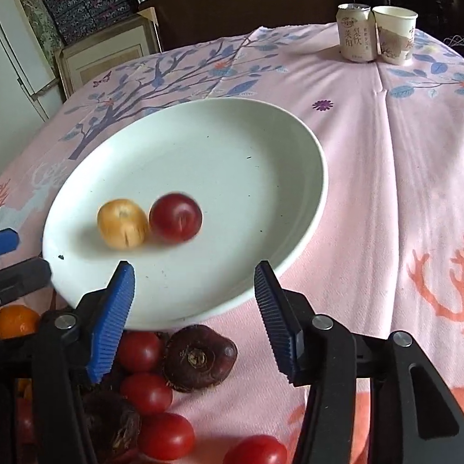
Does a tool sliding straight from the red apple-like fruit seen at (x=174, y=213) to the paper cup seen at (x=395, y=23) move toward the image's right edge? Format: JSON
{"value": "yes"}
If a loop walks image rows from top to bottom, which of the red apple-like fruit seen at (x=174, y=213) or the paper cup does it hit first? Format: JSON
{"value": "the paper cup"}
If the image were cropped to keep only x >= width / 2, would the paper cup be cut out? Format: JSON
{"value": "no"}
